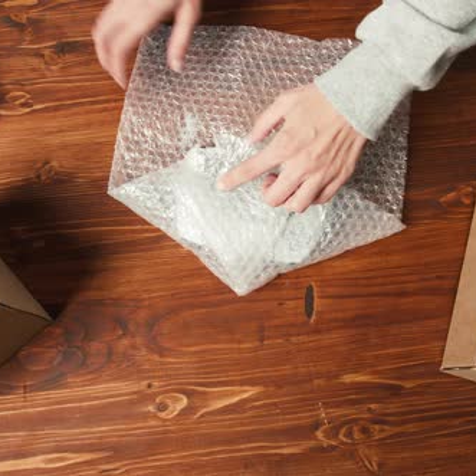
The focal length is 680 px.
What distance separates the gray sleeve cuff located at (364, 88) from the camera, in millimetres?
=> 731
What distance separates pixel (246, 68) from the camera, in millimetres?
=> 954
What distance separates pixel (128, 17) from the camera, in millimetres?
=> 814
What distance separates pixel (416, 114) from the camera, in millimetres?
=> 948
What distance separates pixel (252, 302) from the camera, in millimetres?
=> 879
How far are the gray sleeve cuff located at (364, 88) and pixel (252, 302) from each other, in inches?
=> 12.2
